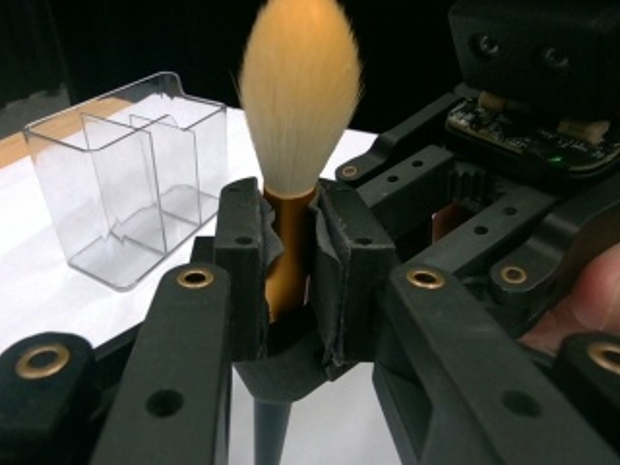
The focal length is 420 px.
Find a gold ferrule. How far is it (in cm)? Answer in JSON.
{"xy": [285, 285], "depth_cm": 10.0}
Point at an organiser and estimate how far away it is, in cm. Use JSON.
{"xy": [128, 152], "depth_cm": 23.4}
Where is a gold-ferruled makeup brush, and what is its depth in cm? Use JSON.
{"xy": [299, 86], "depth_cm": 8.6}
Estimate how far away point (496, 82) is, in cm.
13.2
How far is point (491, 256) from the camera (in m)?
0.110
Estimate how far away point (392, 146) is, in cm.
15.2
